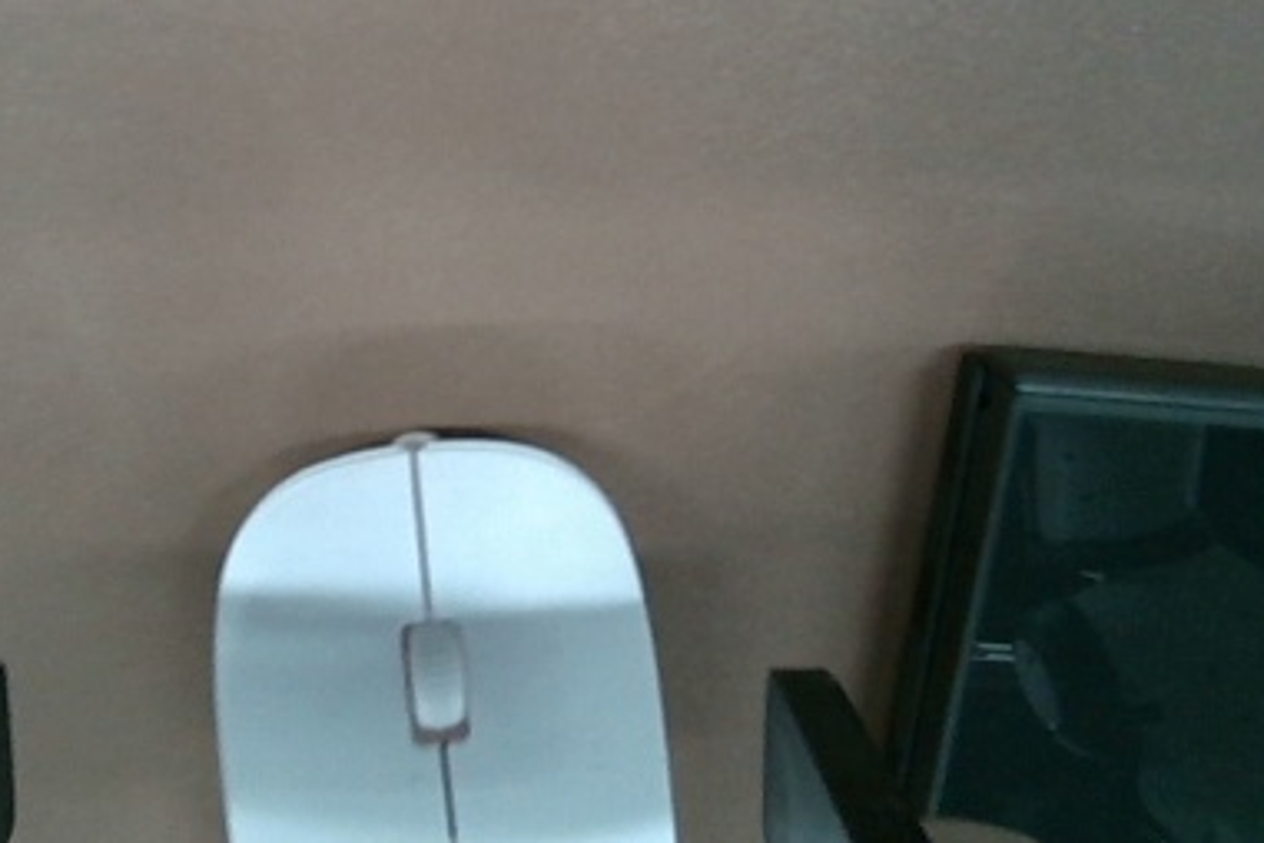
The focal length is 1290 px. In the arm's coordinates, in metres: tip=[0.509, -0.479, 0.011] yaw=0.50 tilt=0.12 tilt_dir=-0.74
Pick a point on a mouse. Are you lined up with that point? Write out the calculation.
Mouse: at (439, 701)
Spot straight below the gripper: (387, 739)
Offset right in the image ≈ 0.007 m
Offset up in the image ≈ 0.007 m
Image right, in the arm's axes = (cos(yaw), sin(yaw)) = (cos(0.50), sin(0.50)) = (0.878, 0.479)
Image up, in the arm's axes = (-sin(yaw), cos(yaw)) = (-0.479, 0.878)
Move = offset right * image right + offset up * image up = 0.007 * (0.878, 0.479) + 0.007 * (-0.479, 0.878) = (0.003, 0.009) m
New position = tip + move = (0.509, -0.479) + (0.003, 0.009) = (0.512, -0.470) m
Distance to move = sqrt(0.003^2 + 0.009^2) = 0.009 m
Lined up (within 0.02 m)? 0.009 < 0.02, so yes
